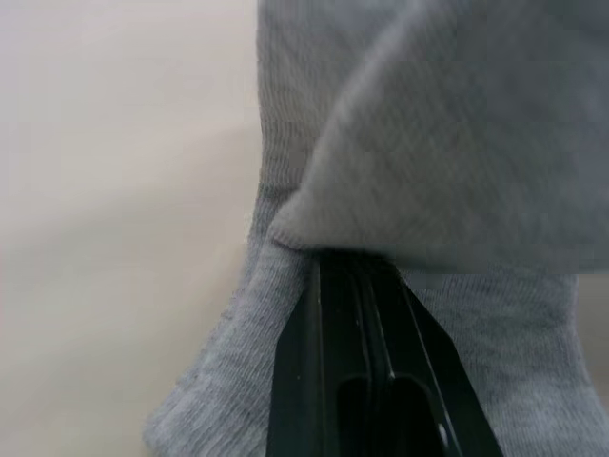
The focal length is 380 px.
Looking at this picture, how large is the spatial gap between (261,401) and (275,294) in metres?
0.021

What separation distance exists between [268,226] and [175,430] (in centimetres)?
4.6

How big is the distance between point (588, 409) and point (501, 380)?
18 millimetres

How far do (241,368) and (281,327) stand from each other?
0.45 inches

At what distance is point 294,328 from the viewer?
0.066 m

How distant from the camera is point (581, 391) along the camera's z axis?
0.262 feet

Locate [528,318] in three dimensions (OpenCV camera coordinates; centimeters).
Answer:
(5.2, 2.1, 8.6)

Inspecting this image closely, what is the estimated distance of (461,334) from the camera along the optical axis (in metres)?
0.084

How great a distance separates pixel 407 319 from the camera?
2.55 inches

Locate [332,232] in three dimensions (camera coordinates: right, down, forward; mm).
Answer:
(6, 1, 78)

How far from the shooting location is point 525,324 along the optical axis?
3.38 inches

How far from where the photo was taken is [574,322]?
85 mm

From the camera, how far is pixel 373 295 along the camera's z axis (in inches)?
2.64

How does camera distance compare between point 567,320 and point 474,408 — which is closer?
point 474,408

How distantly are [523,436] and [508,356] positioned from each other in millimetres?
16

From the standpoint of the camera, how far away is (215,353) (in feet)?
0.254

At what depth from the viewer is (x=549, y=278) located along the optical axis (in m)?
0.089

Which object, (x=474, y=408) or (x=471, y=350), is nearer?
(x=474, y=408)

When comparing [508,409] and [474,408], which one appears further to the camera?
[508,409]

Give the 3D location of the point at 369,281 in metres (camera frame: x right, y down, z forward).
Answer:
(0.012, 0.010, 0.069)
